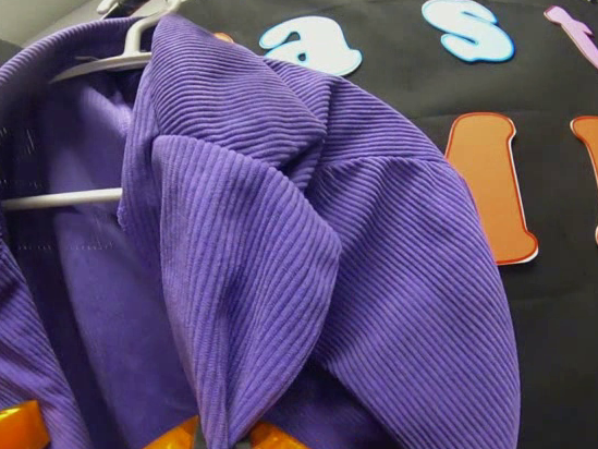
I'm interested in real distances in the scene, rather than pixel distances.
- est. distance the spot at (439,182) to the spot at (426,203): 0.017 m
- estimated depth of the spot at (491,387): 0.140 m
- the spot at (439,182)-the spot at (341,46) closer to camera: The spot at (439,182)
- measured depth of the spot at (211,57): 0.158 m
- measured distance the spot at (130,328) to the spot at (491,387): 0.198 m
- direct distance the spot at (211,57)–the spot at (419,34): 0.765 m
- the spot at (419,34) distance to camera: 0.686 m
